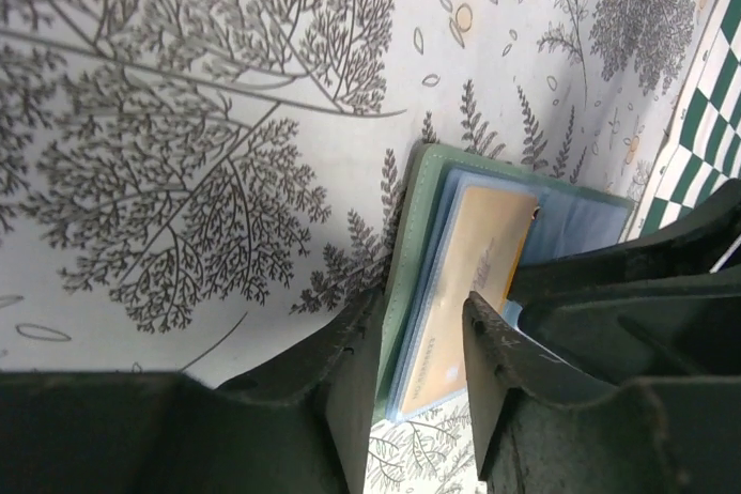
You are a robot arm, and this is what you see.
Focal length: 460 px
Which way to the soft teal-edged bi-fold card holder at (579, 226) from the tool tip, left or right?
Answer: right
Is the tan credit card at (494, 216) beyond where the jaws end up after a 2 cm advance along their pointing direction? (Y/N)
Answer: Y
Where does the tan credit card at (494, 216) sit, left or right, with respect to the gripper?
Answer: right
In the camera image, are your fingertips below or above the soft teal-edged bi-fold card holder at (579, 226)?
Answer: below
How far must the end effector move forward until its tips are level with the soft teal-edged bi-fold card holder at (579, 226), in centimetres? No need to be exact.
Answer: around 7 cm
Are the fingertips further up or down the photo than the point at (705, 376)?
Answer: up
